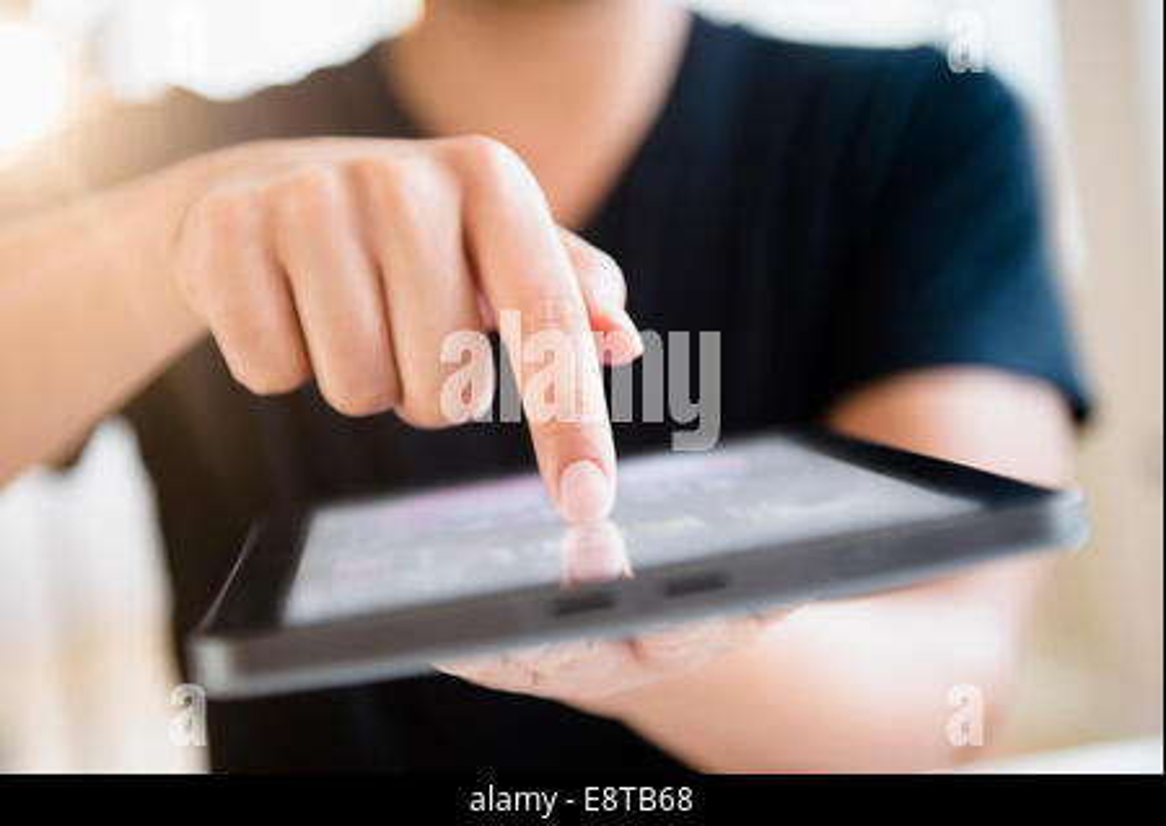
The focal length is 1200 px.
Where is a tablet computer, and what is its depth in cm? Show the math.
Location: (602, 573)
Edges: (205, 620), (1076, 495)
Apparent size = sqrt((1076 - 205)^2 + (620 - 495)^2) = 880 px
Actual size: about 21.7 cm
Distance from the camera = focal length * actual size / apparent size = 1200 * 21.7 / 880 = 29.6 cm
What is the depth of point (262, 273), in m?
0.329
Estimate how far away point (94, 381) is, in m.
0.418
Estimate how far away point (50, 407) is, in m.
0.416
